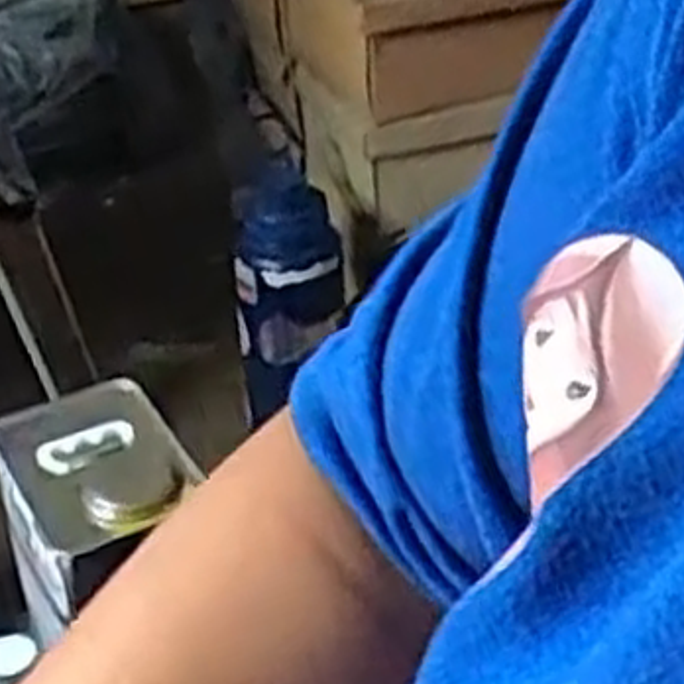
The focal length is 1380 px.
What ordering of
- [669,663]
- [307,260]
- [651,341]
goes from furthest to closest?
[307,260] > [651,341] > [669,663]

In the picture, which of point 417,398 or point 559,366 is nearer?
point 559,366

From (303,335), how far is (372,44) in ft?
0.786

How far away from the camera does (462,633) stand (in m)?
0.214

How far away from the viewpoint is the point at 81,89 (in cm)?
165.4

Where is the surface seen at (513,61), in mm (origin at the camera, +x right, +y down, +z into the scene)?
(150, -244, 1187)

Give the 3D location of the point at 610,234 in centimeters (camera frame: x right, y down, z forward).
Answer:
(4.3, -1.7, 22.1)

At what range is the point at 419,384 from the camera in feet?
1.009

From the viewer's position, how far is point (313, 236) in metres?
1.095

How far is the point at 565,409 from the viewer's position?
0.685 feet

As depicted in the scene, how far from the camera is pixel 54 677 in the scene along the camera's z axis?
0.335 meters

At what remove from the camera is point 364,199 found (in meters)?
1.168

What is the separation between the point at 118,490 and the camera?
2.966ft

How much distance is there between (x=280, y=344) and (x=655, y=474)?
3.084 feet

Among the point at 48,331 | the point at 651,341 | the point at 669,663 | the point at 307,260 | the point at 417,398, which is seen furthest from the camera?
the point at 48,331

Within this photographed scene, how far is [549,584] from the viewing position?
201mm

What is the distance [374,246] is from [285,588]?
83.5cm

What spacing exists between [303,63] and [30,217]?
268mm

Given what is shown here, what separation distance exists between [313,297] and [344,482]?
0.777 meters

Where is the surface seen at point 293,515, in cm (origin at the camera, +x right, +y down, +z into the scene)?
(-1.1, 4.1, 33.7)

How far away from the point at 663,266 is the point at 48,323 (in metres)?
1.047

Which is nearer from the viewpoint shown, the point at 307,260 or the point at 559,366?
the point at 559,366

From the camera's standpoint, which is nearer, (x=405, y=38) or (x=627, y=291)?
(x=627, y=291)
